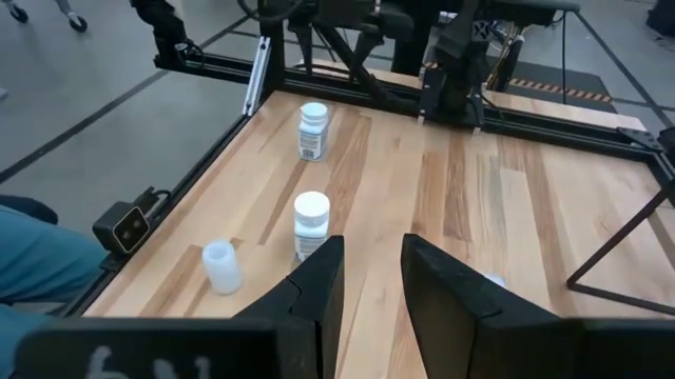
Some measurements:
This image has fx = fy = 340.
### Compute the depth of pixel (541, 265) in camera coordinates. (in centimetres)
I'd estimate 44.7 cm.

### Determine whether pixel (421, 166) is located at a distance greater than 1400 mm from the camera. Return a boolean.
False

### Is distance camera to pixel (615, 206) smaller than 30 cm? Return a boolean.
False

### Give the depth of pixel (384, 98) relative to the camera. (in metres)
Close to 0.699 m.

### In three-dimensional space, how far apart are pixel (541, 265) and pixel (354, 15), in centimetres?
Just about 39.2 cm.

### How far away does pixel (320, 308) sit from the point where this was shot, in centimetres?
6.2 cm or so.

